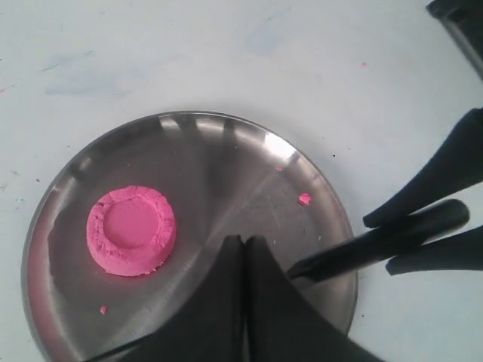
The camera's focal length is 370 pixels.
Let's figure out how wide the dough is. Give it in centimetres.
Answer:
6.5 cm
